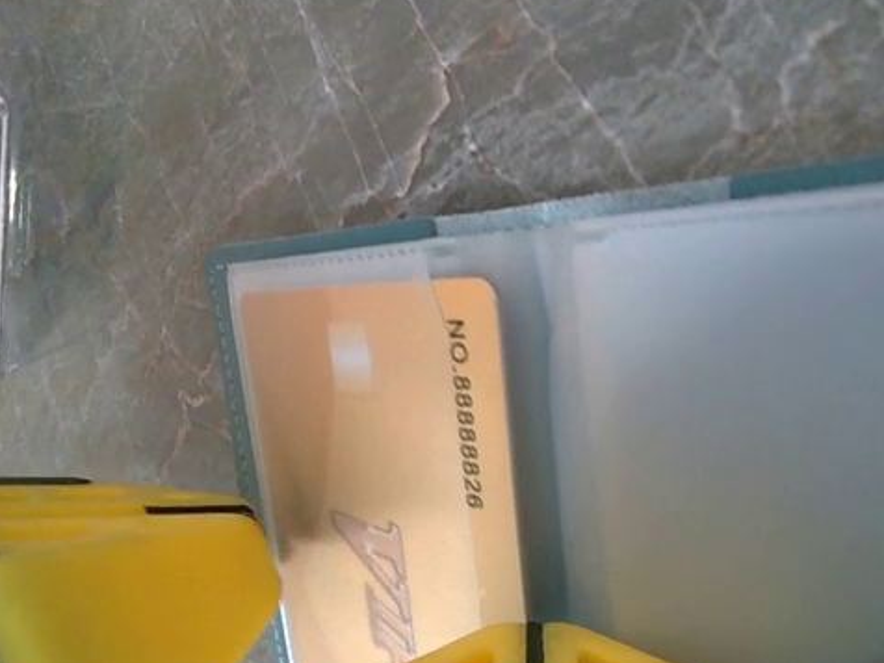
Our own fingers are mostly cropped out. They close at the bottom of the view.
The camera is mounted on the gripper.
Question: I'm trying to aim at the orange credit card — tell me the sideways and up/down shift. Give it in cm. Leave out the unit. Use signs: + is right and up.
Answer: -2.5, 2.6

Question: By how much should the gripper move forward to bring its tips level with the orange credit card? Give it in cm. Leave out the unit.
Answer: 2.9

